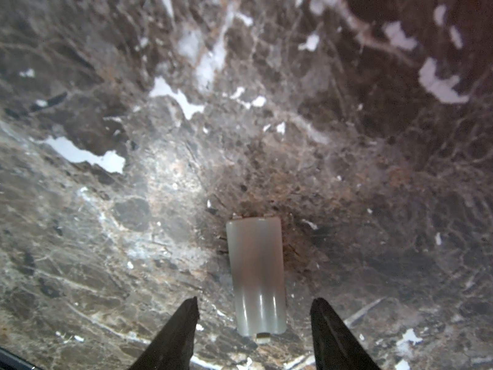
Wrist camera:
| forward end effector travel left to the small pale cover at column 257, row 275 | 0.01 m |
